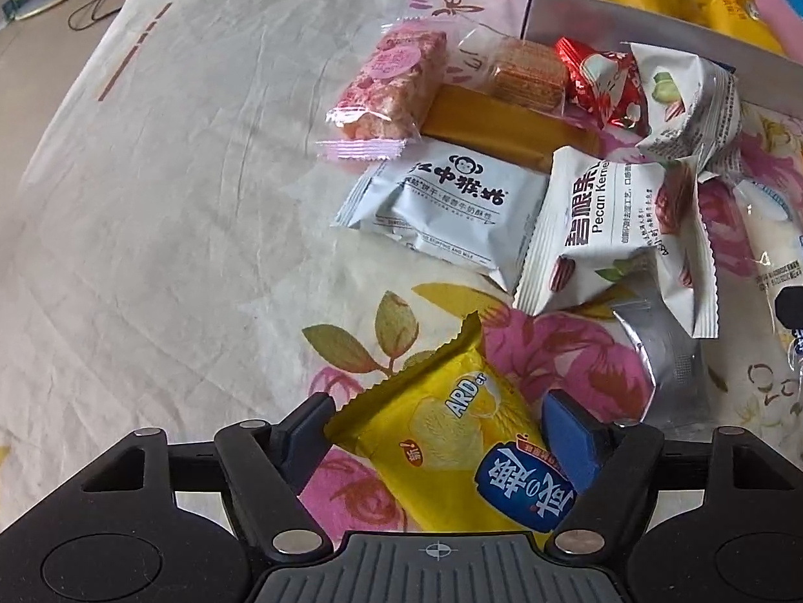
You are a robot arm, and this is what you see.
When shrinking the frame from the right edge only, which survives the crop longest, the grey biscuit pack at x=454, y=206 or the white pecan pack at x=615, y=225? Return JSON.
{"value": "the grey biscuit pack"}

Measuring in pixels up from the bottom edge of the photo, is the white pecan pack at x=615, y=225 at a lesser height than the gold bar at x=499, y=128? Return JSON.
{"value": "yes"}

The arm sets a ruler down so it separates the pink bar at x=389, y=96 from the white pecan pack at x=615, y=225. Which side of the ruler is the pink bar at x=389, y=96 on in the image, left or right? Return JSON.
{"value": "left"}

